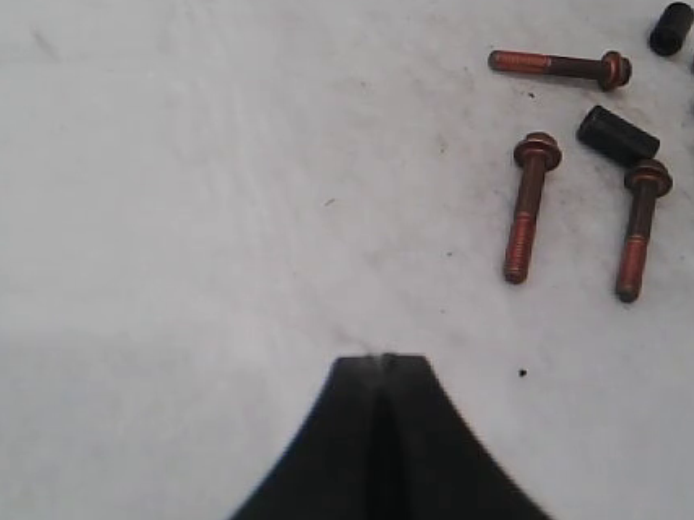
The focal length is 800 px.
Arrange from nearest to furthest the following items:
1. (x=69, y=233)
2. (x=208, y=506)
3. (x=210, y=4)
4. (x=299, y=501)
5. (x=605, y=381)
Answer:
1. (x=299, y=501)
2. (x=208, y=506)
3. (x=69, y=233)
4. (x=605, y=381)
5. (x=210, y=4)

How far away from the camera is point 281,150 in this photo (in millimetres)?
300

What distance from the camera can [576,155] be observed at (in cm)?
35.4

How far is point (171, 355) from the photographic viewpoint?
0.805 ft

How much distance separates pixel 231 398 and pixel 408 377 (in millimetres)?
147

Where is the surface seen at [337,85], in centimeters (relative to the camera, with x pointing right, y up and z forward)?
(-0.4, 7.2, 32.8)

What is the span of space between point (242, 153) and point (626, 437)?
0.169 metres

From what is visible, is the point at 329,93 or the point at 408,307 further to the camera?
the point at 329,93

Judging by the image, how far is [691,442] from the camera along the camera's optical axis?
0.292 m

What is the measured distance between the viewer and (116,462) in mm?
225

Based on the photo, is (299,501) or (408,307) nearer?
(299,501)

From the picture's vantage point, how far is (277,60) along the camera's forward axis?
32.3 cm

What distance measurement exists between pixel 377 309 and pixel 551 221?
0.095 m

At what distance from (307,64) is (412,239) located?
0.293ft

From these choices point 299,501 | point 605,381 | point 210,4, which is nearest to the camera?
point 299,501

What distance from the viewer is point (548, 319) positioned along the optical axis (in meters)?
0.300

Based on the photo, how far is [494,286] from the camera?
0.983ft

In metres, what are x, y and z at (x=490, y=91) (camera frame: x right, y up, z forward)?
(0.065, 0.076, 0.357)

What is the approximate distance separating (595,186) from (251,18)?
165 millimetres

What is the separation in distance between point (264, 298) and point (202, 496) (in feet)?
0.213

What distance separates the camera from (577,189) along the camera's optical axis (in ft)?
1.124

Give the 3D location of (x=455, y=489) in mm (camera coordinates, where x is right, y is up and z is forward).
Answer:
(11, -22, 81)

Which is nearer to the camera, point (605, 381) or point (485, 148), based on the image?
point (605, 381)
